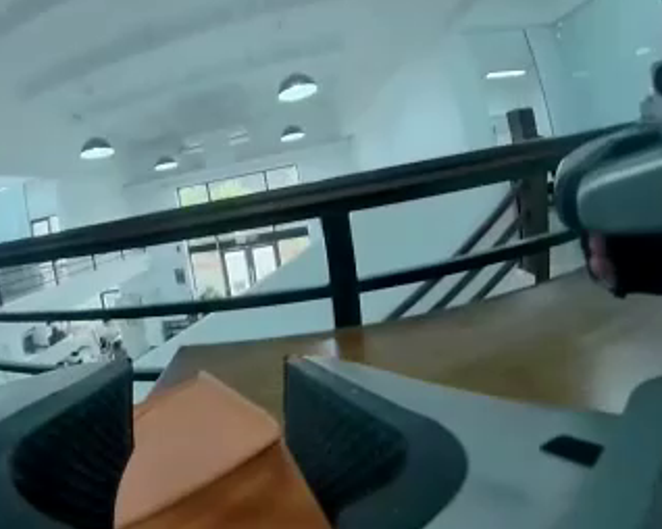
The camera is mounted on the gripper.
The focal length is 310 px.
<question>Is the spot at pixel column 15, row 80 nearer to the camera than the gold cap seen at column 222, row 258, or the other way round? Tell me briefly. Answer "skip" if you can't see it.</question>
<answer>skip</answer>
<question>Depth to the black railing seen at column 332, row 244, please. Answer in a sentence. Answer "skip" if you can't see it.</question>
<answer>The z-distance from the camera to the black railing seen at column 332, row 244 is 0.70 metres.</answer>
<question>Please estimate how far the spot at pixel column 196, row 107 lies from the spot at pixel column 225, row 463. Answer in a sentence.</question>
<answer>Taking depth into account, the spot at pixel column 196, row 107 and the spot at pixel column 225, row 463 are 6.51 metres apart.</answer>
